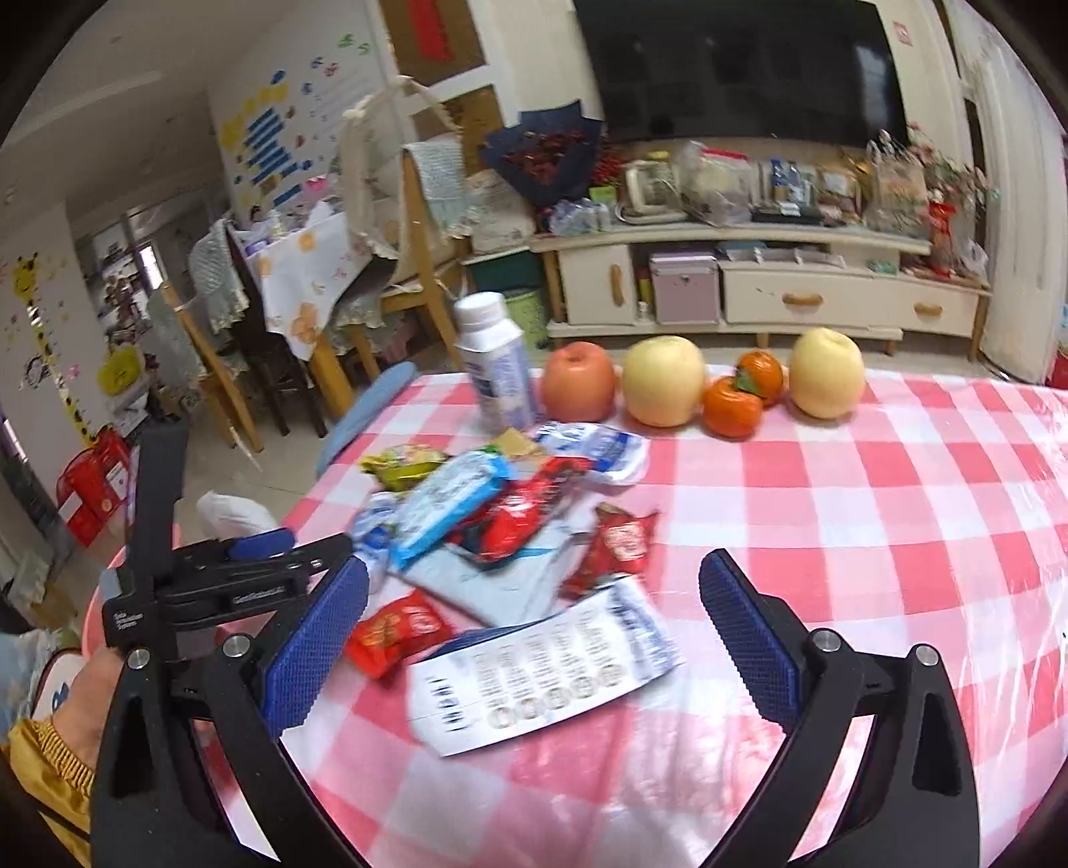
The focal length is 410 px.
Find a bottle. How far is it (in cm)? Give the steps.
Location: (491, 348)
Edges: (468, 373), (525, 351)
Size in the image = sqrt((525 - 468)**2 + (373 - 351)**2) = 61 px
Actual size ~ 5.5 cm
Depth = focal length * actual size / size in the image = 410 * 5.5 / 61 = 37.0 cm
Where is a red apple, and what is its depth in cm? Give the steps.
Location: (580, 372)
Edges: (541, 381), (615, 381)
Size in the image = 615 - 541 = 74 px
Actual size ~ 6.8 cm
Depth = focal length * actual size / size in the image = 410 * 6.8 / 74 = 37.7 cm
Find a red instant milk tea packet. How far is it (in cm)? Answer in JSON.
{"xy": [409, 625], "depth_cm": 22.3}
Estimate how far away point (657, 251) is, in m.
1.24
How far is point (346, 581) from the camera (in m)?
0.10
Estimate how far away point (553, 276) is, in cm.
138.9
